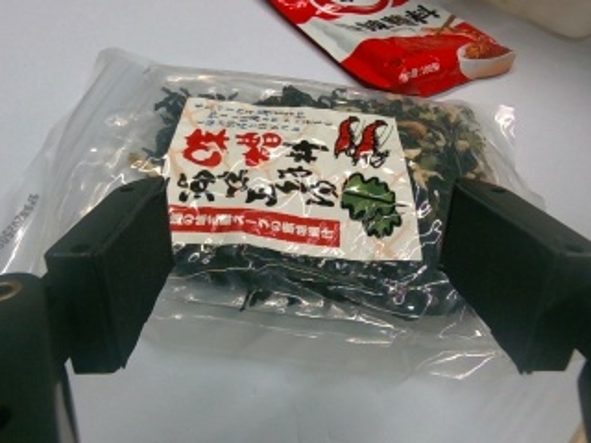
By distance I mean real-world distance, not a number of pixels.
need distance the point at column 571, row 82 to the point at column 24, row 179
Answer:
around 408 millimeters
Estimate the real-world distance between the point at column 462, row 392 and the point at column 159, row 425.
Answer:
around 121 millimeters
how far away is the point at column 575, row 401 from the point at column 416, row 351
Answer:
around 73 millimeters
Can you tell how far the point at column 571, row 82 is from the camera?
Answer:
around 340 millimeters
Which one is more in the foreground, the point at column 24, row 179 or the point at column 575, row 401?
Answer:
the point at column 575, row 401
Relative to the point at column 159, row 425, how far back does the point at column 462, row 392 sit?
Answer:
around 24 millimeters
How far away from the viewer does the point at column 407, row 48 sit?
Answer:
around 294 millimeters
Taking 400 millimeters as the threshold, is the point at column 416, row 351 beyond it from the camera?
Answer:
no
